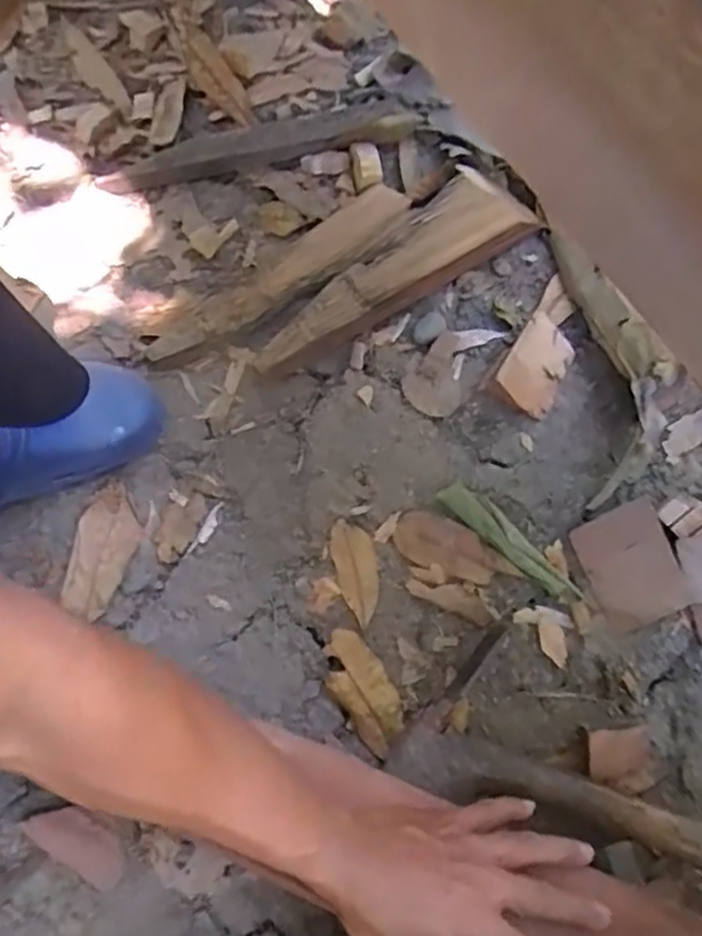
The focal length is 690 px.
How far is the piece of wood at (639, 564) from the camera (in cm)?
59.9
